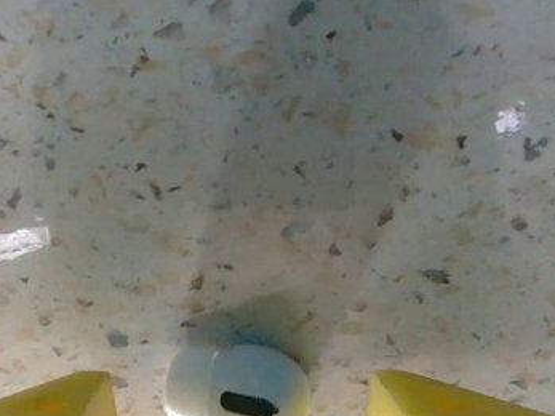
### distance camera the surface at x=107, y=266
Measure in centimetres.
9.0

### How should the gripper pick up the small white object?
Center the fingers on either side of it and close gently, since its smooth, rounded body could slip or get scratched.

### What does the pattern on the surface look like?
It is pale with scattered dark, grey and tan flecks, like terrazzo or speckled stone.

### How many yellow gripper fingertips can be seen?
Two yellow fingertips are visible, one at each lower corner.

